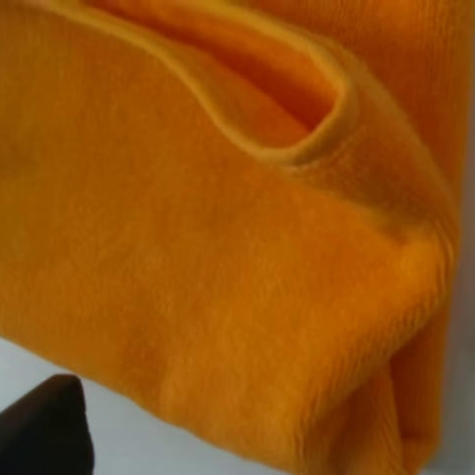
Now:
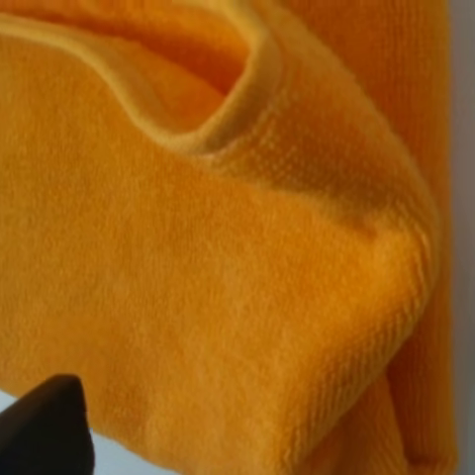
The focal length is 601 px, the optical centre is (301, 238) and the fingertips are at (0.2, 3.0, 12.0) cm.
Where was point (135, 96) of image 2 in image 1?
[219, 106]
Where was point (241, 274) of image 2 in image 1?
[275, 259]
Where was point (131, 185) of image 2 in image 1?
[176, 170]
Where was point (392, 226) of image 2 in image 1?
[424, 237]
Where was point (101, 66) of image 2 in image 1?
[183, 73]
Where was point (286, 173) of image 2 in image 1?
[355, 188]
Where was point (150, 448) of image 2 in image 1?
[164, 406]
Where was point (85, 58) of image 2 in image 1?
[167, 63]
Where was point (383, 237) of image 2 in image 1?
[412, 244]
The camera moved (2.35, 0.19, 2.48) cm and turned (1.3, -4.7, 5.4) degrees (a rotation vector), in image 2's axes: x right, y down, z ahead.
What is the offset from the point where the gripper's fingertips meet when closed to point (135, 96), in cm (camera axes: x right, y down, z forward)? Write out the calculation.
Same point in image 1: (219, 106)
Lens distortion: small
With the camera's turn undone = (219, 106) rotated by (-1.3, 4.7, -5.4) degrees = (258, 127)
Parallax in x = 258 - 135 = 123 px
Pixels from centre = 258 - 301 = -43 px
Depth = (focal length * move right - pixels from centre * move ahead) / parallax = (601 * 2.35 - (-43) * 2.48) / 123 = (1412.35 - (-106.64)) / 123 = 1518.99 / 123 = 12.3 cm
Right of the camera = (x - centre x) * depth / focal length = (135 - 301) * 12.3 / 601 = -3.4 cm
Down from the camera = (y - centre y) * depth / focal length = (96 - 238) * 12.3 / 601 = -2.9 cm
Offset = (right, down, depth) - fingertips = (-3.4, -2.9, 12.3) - (0.2, 3.0, 12.0) = (-3.6, -5.9, 0.3) cm
Is that point where the fingertips would close? no
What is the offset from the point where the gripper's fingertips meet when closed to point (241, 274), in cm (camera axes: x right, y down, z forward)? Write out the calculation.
Same point in image 1: (275, 259)
Lens distortion: small
With the camera's turn undone = (275, 259) rotated by (-1.3, 4.7, -5.4) degrees = (327, 273)
Parallax in x = 327 - 241 = 86 px
Pixels from centre = 327 - 301 = 26 px
Depth = (focal length * move right - pixels from centre * move ahead) / parallax = (601 * 2.35 - 26 * 2.48) / 86 = (1412.35 - 64.48) / 86 = 1347.87 / 86 = 15.7 cm
Right of the camera = (x - centre x) * depth / focal length = (241 - 301) * 15.7 / 601 = -1.6 cm
Down from the camera = (y - centre y) * depth / focal length = (274 - 238) * 15.7 / 601 = 0.9 cm
Offset = (right, down, depth) - fingertips = (-1.6, 0.9, 15.7) - (0.2, 3.0, 12.0) = (-1.8, -2.1, 3.7) cm
Is that point where the fingertips would close? no
